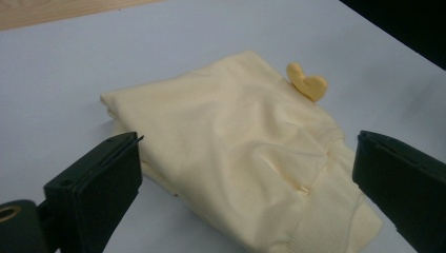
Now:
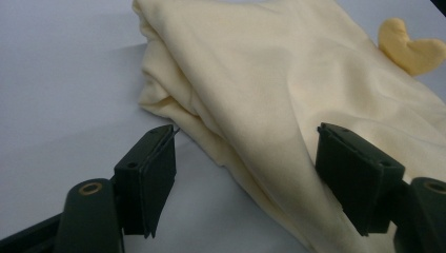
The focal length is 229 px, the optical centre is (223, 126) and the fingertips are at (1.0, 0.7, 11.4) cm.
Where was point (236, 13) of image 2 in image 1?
[171, 86]
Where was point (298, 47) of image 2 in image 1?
[226, 97]
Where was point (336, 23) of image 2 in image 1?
[258, 71]
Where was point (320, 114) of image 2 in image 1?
[240, 145]
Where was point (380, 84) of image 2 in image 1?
[286, 114]
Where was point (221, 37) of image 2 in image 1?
[159, 108]
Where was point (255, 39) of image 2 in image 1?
[187, 101]
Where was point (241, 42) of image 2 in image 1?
[175, 107]
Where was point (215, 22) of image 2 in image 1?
[154, 99]
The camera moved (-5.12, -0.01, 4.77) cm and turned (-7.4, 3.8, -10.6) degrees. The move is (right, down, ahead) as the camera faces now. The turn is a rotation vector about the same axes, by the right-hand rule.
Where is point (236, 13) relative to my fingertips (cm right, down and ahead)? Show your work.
Match in image 1: (171, 86)
Lens distortion: small
Corrected for the turn = (171, 86) rotated by (7.4, -3.8, 10.6) degrees = (164, 43)
Shift in x = 164 − 236 = -72 px
Pixels from centre = 164 − 223 = -59 px
Depth = (focal length × move right − pixels from centre × move ahead) / shift = (229 × (-5.12) − (-59) × 4.77) / (-72) = (-1172.48 − (-281.43)) / (-72) = -891.05 / (-72) = 12.4 cm
Right of the camera = (x − centre x) × depth / focal length = (236 − 223) × 12.4 / 229 = 0.7 cm
Down from the camera = (y − centre y) × depth / focal length = (13 − 126) × 12.4 / 229 = -6.1 cm
From the fingertips = (right, down, depth) − fingertips = (0.7, -6.1, 12.4) − (1.0, 0.7, 11.4) = (-0.3, -6.8, 1.0) cm
Between the fingers? no
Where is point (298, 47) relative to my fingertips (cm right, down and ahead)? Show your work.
Match in image 1: (226, 97)
Lens distortion: small
Corrected for the turn = (226, 97) rotated by (7.4, -3.8, 10.6) degrees = (219, 66)
Shift in x = 219 − 298 = -79 px
Pixels from centre = 219 − 223 = -4 px
Depth = (focal length × move right − pixels from centre × move ahead) / shift = (229 × (-5.12) − (-4) × 4.77) / (-79) = (-1172.48 − (-19.08)) / (-79) = -1153.4 / (-79) = 14.6 cm
Right of the camera = (x − centre x) × depth / focal length = (298 − 223) × 14.6 / 229 = 4.8 cm
Down from the camera = (y − centre y) × depth / focal length = (47 − 126) × 14.6 / 229 = -5.0 cm
From the fingertips = (right, down, depth) − fingertips = (4.8, -5.0, 14.6) − (1.0, 0.7, 11.4) = (3.8, -5.7, 3.2) cm
Between the fingers? no
